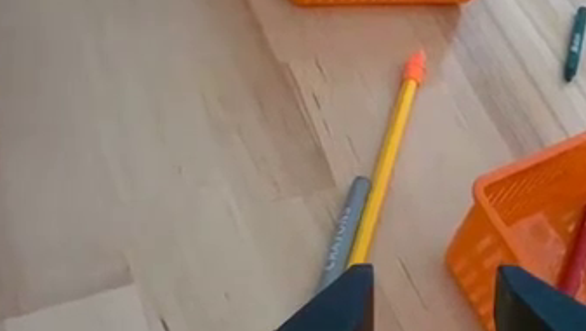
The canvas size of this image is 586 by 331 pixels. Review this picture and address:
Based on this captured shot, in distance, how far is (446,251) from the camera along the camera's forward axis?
24.4 cm

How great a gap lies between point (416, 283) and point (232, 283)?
0.08 m

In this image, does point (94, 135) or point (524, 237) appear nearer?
point (94, 135)

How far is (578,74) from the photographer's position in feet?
1.18

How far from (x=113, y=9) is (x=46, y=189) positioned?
0.10 m

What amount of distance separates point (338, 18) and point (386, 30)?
3.0cm

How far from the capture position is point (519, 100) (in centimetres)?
32.6

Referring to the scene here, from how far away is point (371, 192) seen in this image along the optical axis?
25.7 centimetres

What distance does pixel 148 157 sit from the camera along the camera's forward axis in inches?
9.50

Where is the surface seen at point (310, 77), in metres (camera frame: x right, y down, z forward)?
(0.010, -0.044, 0.289)

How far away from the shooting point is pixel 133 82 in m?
0.26

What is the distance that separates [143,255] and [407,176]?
0.12 metres

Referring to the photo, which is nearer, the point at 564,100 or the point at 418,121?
the point at 418,121

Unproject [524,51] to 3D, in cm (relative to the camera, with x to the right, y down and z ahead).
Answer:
(15.2, -7.5, 35.6)

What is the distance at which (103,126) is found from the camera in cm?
24.4

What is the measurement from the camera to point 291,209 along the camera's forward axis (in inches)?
9.63

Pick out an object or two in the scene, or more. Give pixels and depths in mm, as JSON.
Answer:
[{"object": "yellow pencil", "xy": [390, 159], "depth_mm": 268}, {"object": "grey crayon", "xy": [343, 246], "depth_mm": 238}]

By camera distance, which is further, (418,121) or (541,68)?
(541,68)
